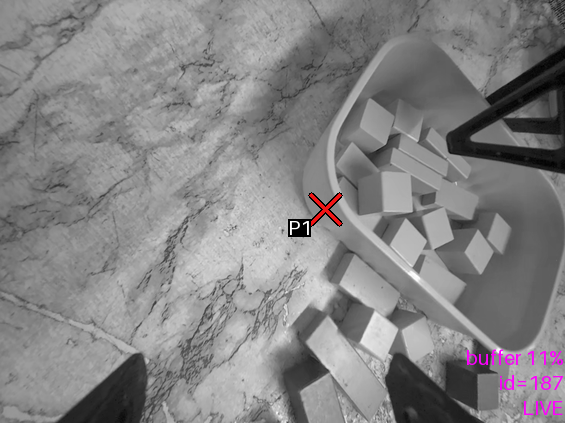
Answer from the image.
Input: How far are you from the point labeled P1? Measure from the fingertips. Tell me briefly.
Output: 119 mm in a straight line.
